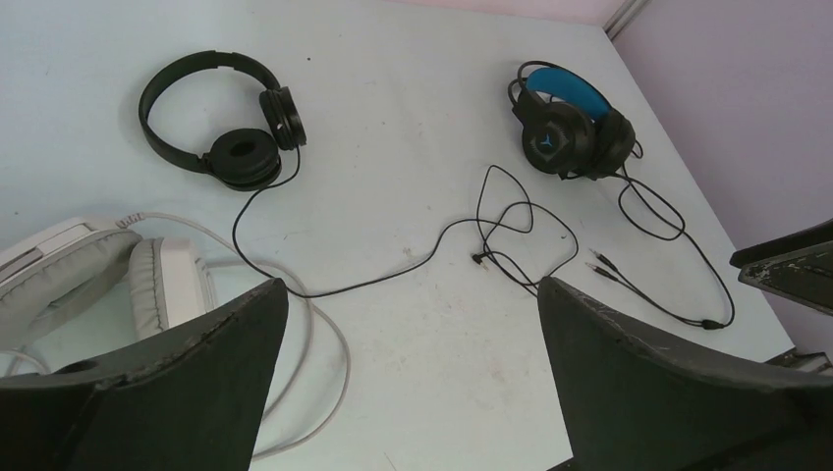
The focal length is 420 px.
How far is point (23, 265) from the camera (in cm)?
27.9
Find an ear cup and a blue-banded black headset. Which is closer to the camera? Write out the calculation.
Ear cup: pixel (145, 259), depth ≈ 30.6 cm
Blue-banded black headset: pixel (580, 136), depth ≈ 56.5 cm
Compare the depths: 30.6 < 56.5
Closer to the camera: ear cup
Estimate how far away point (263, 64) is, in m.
0.541
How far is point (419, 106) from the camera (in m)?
0.607
